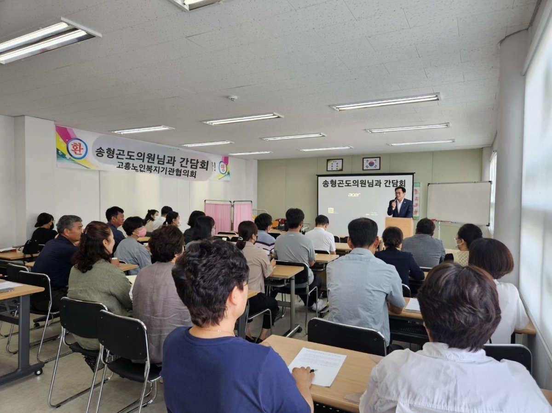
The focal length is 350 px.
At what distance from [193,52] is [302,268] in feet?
7.97

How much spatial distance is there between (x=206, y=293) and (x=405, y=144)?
26.1 ft

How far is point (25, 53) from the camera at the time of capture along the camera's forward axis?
3039mm

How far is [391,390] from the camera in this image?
103 cm

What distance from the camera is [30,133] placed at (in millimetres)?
5711

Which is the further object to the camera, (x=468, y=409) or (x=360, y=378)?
(x=360, y=378)

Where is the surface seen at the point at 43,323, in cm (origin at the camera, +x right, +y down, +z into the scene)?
(-282, 143, 423)

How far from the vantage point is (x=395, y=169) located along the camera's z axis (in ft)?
31.5

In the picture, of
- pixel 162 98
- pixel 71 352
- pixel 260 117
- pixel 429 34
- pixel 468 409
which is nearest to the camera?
pixel 468 409

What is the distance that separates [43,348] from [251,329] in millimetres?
2147

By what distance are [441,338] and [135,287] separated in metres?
1.85

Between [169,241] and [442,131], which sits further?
[442,131]

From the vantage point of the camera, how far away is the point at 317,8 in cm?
236

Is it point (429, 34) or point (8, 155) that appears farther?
point (8, 155)

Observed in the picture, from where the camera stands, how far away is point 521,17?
8.03 feet

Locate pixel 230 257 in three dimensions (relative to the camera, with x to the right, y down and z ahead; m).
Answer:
(-0.15, 0.16, 1.13)

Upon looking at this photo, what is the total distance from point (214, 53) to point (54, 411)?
305 cm

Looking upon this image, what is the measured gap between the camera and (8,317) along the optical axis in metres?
3.06

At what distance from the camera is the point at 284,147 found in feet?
28.6

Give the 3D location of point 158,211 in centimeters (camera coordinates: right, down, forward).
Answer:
(-290, 11, 859)

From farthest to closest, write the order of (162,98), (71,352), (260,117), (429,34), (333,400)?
(260,117) > (162,98) > (71,352) > (429,34) > (333,400)

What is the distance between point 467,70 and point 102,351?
4003 mm

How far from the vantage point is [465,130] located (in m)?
6.46
